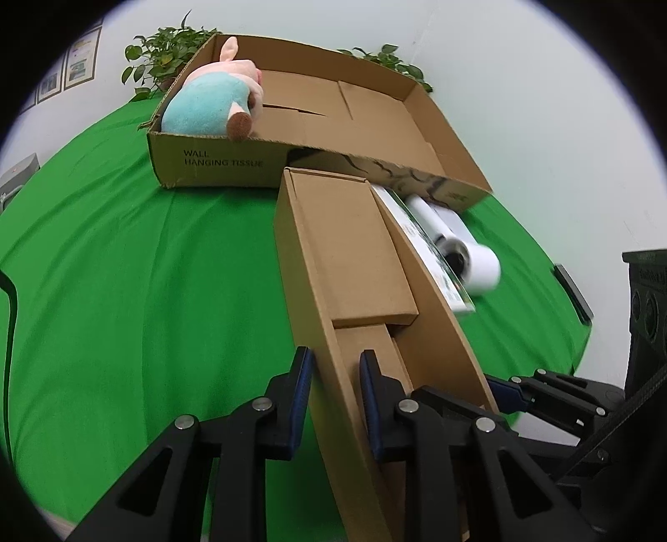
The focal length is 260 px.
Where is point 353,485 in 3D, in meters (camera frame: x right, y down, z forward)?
(0.008, 0.083, 0.085)

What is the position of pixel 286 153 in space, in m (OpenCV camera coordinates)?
(-0.043, -0.119, 0.201)

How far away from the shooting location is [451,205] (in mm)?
333

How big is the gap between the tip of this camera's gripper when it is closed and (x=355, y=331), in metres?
0.029

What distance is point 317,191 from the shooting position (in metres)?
0.190

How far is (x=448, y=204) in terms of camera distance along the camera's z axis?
1.072 feet

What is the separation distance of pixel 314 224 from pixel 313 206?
1.9cm

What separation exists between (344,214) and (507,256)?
340 mm

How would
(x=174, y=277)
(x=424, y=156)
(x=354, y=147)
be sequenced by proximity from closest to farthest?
(x=174, y=277), (x=354, y=147), (x=424, y=156)

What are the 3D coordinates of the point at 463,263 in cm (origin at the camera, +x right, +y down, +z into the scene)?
(12.0, -2.4, 21.9)

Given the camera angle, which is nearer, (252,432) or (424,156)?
(252,432)

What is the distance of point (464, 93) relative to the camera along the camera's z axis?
0.665m

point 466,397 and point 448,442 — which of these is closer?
point 448,442

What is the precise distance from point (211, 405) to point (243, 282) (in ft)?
0.301

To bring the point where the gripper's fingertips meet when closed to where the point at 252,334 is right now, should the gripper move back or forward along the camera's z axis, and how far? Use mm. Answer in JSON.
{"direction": "forward", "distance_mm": 26}

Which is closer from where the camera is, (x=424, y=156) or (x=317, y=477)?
(x=317, y=477)

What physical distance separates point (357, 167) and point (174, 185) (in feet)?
0.603

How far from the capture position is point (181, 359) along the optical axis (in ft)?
0.425

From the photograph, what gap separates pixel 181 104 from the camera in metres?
0.151

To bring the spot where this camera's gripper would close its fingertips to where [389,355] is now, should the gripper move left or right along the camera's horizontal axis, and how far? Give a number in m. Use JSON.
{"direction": "right", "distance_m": 0.035}

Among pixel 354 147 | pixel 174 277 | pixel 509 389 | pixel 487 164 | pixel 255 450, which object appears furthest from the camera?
pixel 487 164

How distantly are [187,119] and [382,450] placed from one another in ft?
0.812

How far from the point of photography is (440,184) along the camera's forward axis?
27.7 centimetres

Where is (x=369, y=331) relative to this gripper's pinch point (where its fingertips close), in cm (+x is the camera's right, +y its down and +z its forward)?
(2.2, -0.8, 2.8)

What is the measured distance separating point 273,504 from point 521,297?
1.242 ft

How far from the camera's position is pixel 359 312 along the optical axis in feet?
0.496

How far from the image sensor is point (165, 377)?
11.9cm
